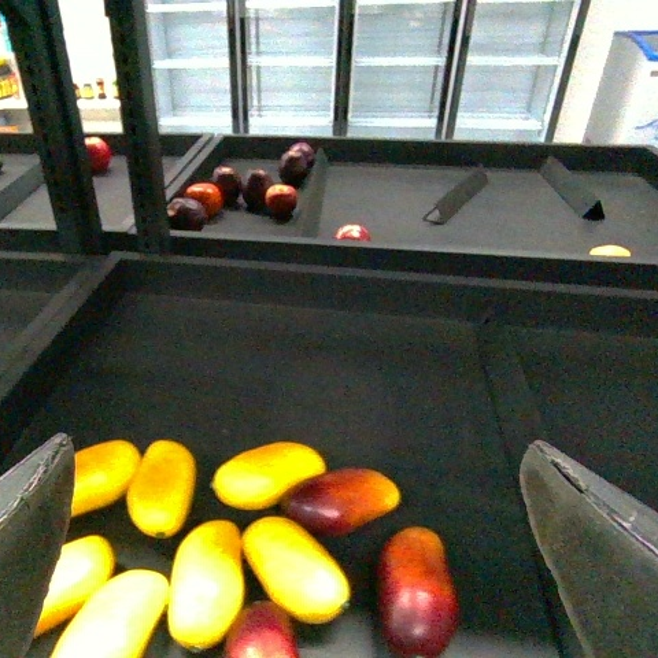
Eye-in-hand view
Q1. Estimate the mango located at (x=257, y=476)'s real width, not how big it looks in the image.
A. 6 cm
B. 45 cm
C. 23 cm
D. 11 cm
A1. A

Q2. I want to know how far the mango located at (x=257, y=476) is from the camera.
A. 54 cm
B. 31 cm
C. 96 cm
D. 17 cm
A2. A

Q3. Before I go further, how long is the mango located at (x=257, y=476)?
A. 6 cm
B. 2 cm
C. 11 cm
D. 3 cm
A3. C

